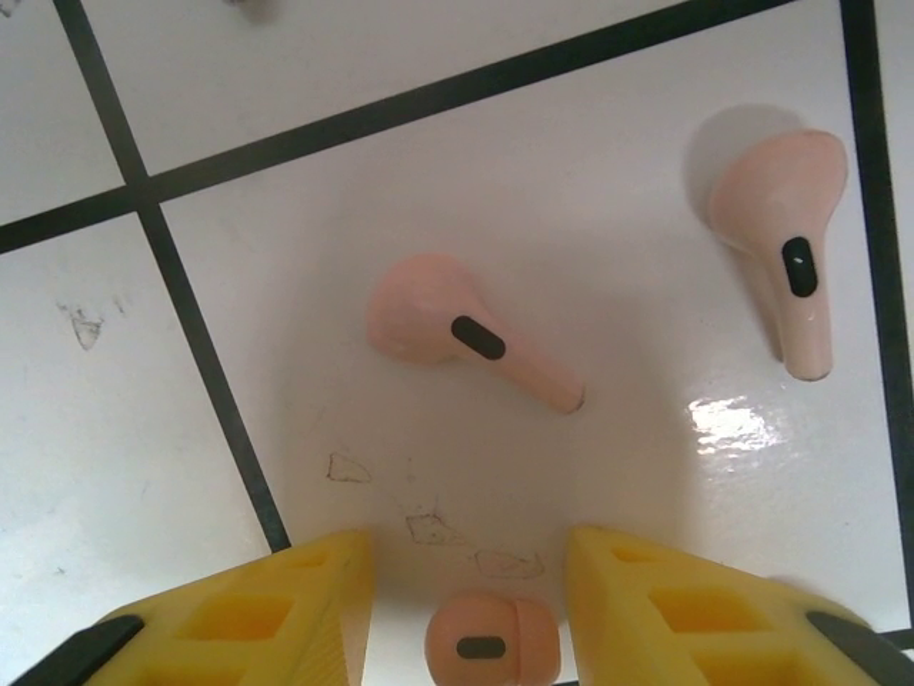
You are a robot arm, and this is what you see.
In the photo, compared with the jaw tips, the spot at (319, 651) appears lower.
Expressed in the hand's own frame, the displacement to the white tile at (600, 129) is 0.02 meters right, 0.06 meters up and 0.01 meters forward.
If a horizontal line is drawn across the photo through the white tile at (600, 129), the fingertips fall below it.
